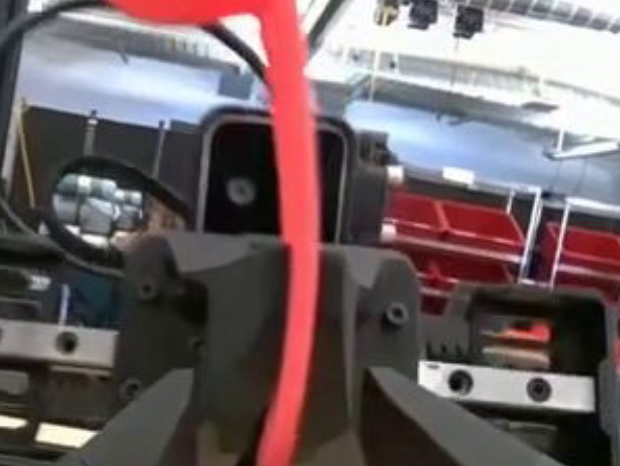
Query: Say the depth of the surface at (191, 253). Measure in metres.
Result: 0.15 m
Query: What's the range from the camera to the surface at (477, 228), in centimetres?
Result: 461 cm
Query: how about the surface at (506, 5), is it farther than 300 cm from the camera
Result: yep
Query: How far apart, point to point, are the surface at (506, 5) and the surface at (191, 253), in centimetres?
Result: 478 cm
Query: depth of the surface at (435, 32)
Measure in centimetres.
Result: 489 cm
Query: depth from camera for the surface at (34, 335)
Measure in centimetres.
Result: 17 cm
